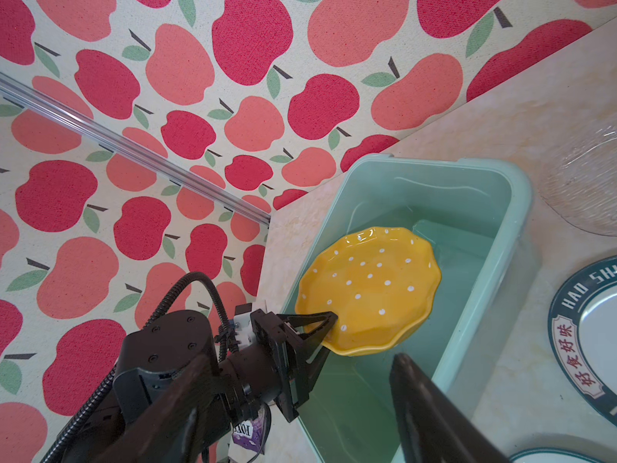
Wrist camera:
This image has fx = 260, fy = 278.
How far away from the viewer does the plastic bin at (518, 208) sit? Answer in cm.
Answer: 23.5 centimeters
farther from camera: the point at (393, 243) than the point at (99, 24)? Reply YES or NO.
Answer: NO
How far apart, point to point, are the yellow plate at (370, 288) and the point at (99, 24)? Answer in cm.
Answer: 70.3 centimeters
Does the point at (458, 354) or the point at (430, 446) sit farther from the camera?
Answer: the point at (458, 354)
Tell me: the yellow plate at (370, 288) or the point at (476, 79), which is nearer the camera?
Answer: the yellow plate at (370, 288)
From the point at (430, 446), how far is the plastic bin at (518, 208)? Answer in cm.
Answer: 23.9 centimeters
